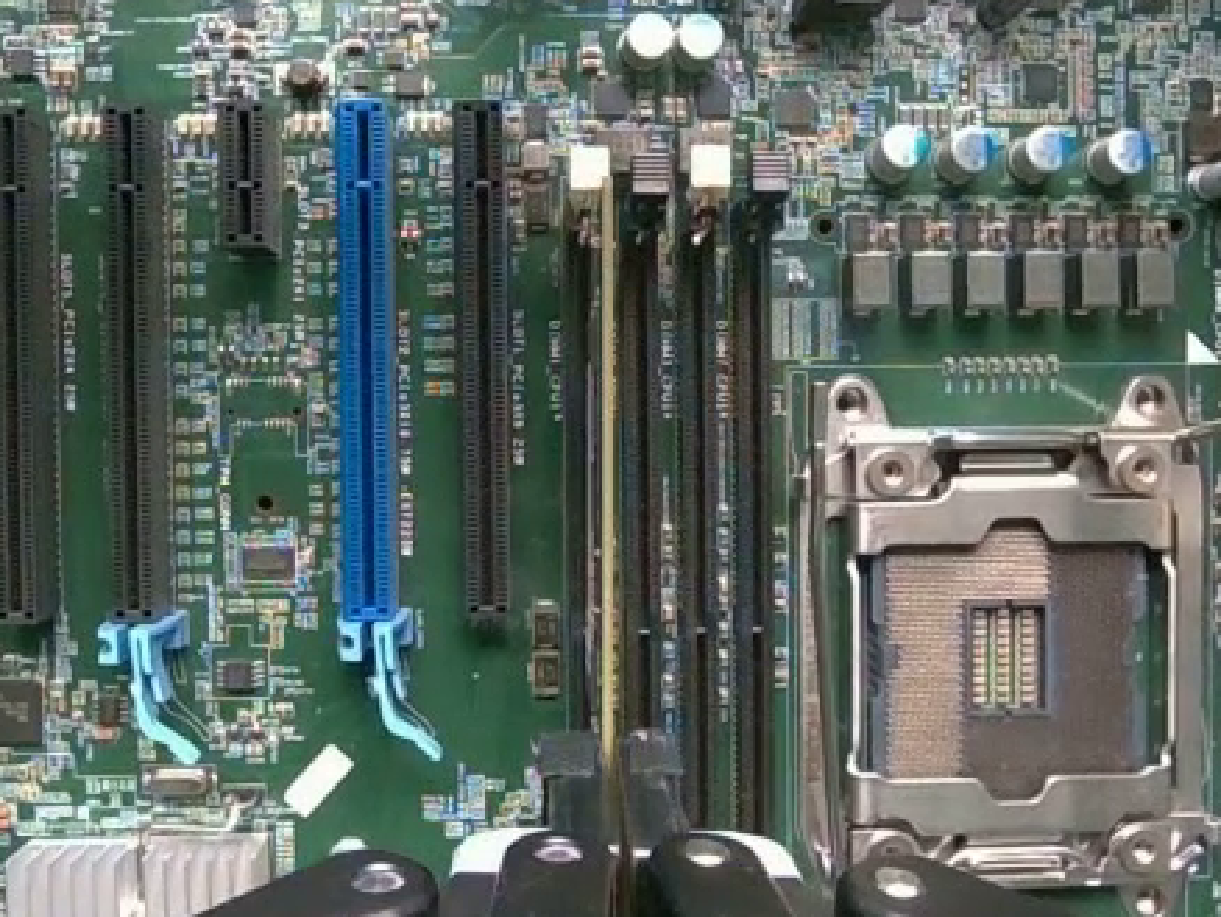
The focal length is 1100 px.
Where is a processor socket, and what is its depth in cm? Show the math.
Location: (1016, 628)
Endpoints: (824, 659), (1202, 643)
Size in the image = sqrt((1202 - 824)**2 + (659 - 643)**2) = 378 px
True size ~ 7.2 cm
Depth = focal length * true size / size in the image = 1100 * 7.2 / 378 = 21.0 cm
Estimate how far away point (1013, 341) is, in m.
0.202
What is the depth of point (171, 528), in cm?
19.8
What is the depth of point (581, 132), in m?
0.200
